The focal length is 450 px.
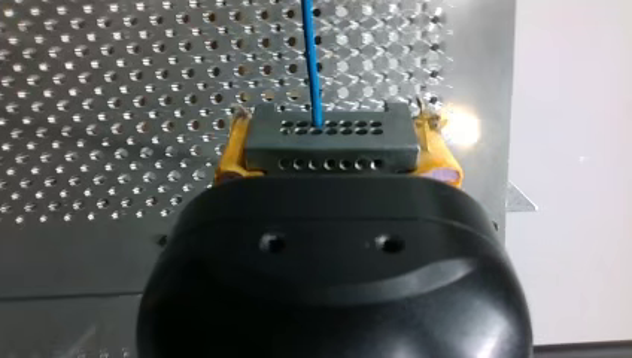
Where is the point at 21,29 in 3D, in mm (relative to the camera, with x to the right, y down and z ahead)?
(-224, -118, 340)

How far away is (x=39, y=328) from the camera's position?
38.9cm

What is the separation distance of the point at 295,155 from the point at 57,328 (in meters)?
0.371

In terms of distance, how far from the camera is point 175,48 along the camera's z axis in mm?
345

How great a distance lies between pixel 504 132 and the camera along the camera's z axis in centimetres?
36.1

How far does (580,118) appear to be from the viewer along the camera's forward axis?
1.213 feet

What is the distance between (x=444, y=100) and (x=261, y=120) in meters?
0.258

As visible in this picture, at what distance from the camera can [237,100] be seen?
353mm

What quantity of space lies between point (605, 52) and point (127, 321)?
0.452m

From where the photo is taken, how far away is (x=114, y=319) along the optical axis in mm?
388

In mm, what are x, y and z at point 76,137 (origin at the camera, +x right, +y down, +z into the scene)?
(-190, -36, 357)

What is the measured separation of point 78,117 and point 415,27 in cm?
27.4

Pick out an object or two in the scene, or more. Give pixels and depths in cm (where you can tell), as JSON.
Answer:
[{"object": "connector", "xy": [333, 146], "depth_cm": 12.0}, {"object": "worktop", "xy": [112, 90], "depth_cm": 35.0}, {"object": "blue cable", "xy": [310, 60]}]

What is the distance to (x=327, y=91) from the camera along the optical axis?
35.2 centimetres

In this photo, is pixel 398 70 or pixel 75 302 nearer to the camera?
pixel 398 70

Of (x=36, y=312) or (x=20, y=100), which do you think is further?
(x=36, y=312)

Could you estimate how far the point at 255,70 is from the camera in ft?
1.144

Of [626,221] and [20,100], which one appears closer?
[20,100]
